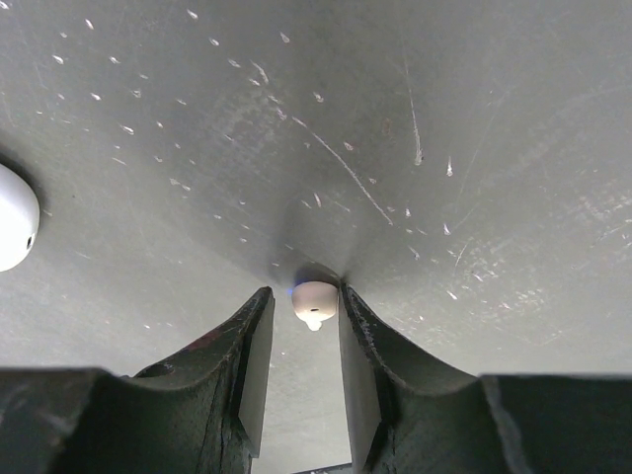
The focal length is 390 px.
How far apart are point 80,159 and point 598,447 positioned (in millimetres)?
146

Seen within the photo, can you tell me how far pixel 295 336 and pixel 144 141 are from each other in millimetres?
108

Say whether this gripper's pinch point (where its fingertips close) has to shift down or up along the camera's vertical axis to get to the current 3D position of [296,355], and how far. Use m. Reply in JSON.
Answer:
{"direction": "down", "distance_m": 0.038}

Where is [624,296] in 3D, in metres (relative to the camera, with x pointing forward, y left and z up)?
(0.126, -0.102, -0.019)

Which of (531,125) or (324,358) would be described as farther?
(324,358)

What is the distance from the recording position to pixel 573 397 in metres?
0.033

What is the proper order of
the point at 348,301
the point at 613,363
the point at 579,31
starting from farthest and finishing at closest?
1. the point at 613,363
2. the point at 348,301
3. the point at 579,31

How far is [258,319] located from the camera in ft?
0.349

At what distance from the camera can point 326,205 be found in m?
0.122

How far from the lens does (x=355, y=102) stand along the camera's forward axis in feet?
0.316

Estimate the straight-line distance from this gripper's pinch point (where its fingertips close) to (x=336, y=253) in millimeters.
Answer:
23

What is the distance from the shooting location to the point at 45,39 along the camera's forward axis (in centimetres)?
9.9

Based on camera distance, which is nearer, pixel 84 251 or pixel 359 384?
pixel 359 384

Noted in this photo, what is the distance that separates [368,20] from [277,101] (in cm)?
3.0

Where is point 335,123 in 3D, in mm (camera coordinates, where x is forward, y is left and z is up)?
(102, -5, 31)

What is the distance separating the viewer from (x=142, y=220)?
0.143 m

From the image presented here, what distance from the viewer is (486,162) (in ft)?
0.333

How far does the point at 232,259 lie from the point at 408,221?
0.225 ft

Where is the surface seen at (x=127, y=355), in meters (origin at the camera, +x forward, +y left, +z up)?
(0.233, 0.114, -0.070)

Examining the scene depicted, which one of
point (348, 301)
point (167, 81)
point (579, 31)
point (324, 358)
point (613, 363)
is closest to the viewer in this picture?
point (579, 31)

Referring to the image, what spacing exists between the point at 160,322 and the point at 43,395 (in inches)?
6.91

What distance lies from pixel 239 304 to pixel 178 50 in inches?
4.22

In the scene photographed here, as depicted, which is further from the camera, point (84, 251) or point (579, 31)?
point (84, 251)

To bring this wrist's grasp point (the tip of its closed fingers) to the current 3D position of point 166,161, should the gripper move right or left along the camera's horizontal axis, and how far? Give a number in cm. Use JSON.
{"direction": "left", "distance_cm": 4.3}

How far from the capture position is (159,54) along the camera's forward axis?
0.097 m

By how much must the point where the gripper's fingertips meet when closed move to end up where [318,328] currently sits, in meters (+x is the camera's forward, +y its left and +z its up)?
(0.010, -0.005, -0.016)

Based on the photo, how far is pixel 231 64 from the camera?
95 mm
